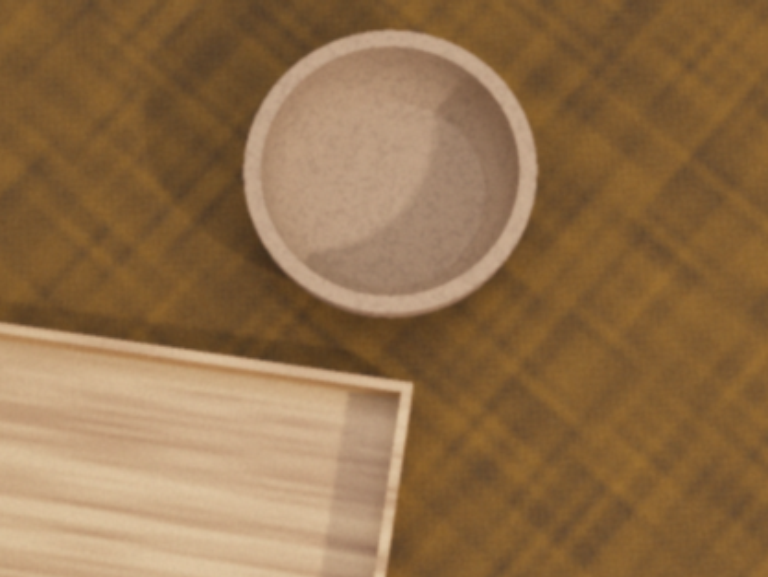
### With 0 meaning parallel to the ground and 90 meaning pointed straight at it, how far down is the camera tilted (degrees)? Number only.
78

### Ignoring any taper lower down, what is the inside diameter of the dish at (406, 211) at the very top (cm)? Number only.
5.9

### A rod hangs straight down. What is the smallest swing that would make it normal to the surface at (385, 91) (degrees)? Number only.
54

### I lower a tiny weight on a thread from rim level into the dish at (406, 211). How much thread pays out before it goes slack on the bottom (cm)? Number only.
2.0

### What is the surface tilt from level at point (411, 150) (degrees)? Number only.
0

